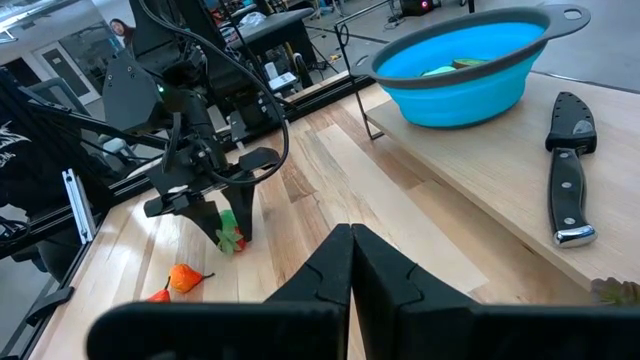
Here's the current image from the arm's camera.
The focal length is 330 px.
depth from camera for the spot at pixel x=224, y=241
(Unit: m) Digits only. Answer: 0.407
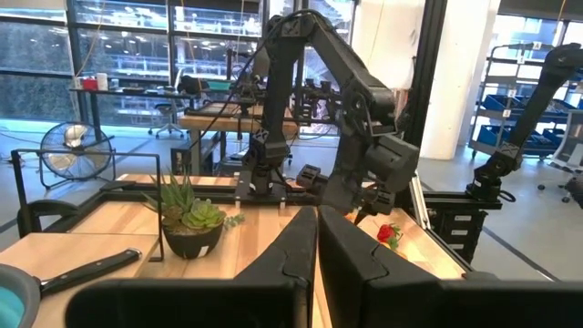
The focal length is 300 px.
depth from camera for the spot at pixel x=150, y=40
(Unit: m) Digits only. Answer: 3.664
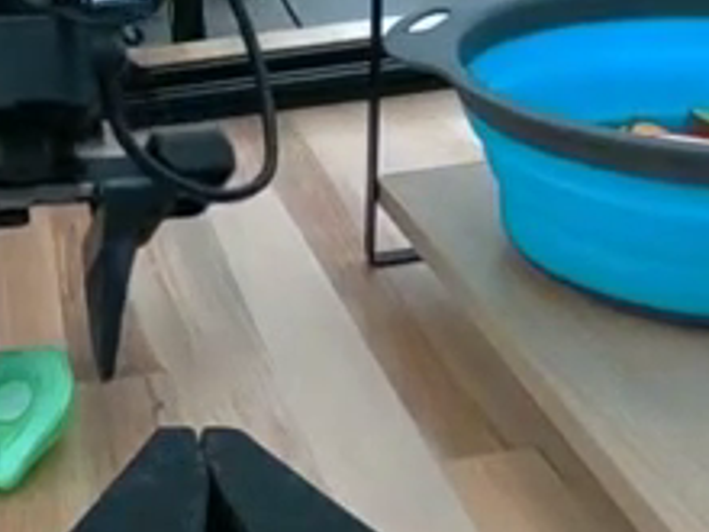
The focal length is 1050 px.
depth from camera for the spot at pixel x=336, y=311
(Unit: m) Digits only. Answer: 0.506
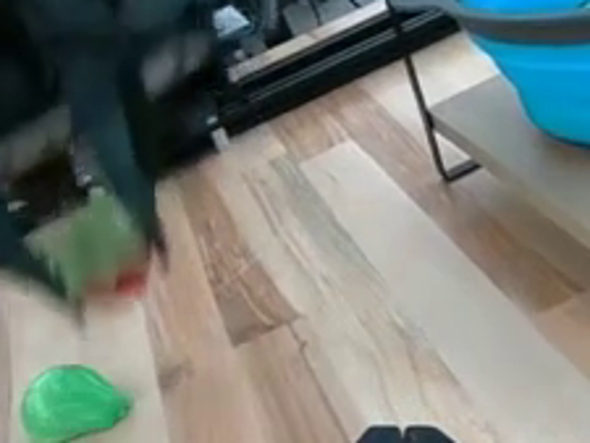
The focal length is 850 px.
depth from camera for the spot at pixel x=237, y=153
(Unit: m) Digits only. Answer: 0.679
